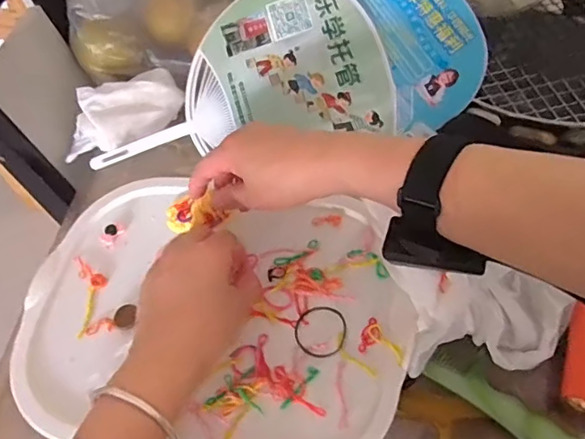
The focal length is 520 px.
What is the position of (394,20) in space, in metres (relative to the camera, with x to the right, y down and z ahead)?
(0.099, -0.191, 0.489)

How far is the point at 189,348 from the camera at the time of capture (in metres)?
0.331

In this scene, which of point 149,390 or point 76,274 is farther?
point 76,274

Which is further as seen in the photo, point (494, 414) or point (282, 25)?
point (282, 25)

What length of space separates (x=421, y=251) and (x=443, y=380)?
4.82 inches

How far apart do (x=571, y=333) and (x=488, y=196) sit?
192mm

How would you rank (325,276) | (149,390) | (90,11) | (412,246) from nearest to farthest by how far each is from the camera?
(149,390) < (412,246) < (325,276) < (90,11)

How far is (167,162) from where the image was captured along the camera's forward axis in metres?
0.563

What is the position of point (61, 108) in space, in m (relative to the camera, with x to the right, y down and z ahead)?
(-0.265, -0.128, 0.604)

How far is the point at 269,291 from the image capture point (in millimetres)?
434

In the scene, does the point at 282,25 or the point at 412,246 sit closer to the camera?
the point at 412,246

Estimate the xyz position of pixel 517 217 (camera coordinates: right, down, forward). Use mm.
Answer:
(123, -1, 279)

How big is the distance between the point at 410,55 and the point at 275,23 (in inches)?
5.45

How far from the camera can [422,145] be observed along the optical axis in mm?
317

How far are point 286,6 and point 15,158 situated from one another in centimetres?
31.3

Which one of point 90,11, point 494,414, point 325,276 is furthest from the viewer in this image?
point 90,11

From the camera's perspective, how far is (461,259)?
13.13 inches

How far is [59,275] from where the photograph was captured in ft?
1.510

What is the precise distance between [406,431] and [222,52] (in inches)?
15.12

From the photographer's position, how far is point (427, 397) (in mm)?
399

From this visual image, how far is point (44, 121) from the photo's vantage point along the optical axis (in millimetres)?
589

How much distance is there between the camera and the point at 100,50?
58.0cm

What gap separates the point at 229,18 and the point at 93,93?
0.165 metres
